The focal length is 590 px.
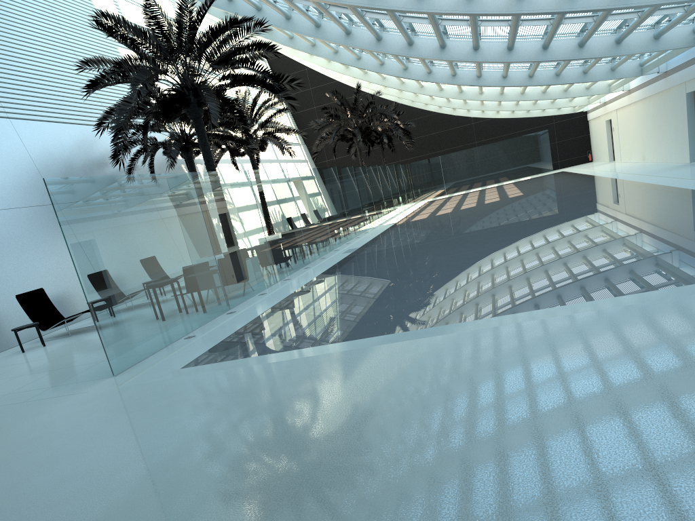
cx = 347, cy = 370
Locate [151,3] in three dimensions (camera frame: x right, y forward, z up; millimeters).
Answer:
(-4082, 12294, 7639)

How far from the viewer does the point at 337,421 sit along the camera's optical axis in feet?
15.0

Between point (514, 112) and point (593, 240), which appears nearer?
point (593, 240)

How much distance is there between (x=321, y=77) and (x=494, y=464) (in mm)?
43554

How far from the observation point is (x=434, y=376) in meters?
5.06

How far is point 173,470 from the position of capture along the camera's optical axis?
4.38 m

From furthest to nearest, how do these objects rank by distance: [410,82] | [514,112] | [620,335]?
[514,112]
[410,82]
[620,335]

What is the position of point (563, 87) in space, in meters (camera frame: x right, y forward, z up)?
(10.02, 27.42, 13.11)

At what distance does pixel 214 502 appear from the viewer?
3722 millimetres

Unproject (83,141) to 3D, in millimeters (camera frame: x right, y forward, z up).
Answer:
(-8550, 19138, 7414)

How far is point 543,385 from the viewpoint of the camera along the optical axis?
4.32 m

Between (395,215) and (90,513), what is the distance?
2926 cm

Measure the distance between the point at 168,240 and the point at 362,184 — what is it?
668 inches

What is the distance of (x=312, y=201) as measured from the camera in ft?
59.1

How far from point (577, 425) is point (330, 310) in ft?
20.3

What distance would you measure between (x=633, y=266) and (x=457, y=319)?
8.16 feet

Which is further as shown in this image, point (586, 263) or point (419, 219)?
point (419, 219)

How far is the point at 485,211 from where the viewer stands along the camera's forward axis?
20.8 m

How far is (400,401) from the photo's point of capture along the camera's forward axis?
4.67 metres

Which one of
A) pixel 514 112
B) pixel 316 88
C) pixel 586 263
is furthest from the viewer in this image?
pixel 316 88

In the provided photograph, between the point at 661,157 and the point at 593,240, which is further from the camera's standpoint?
the point at 661,157

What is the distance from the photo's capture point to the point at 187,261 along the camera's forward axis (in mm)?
10373

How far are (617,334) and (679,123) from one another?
20273 mm
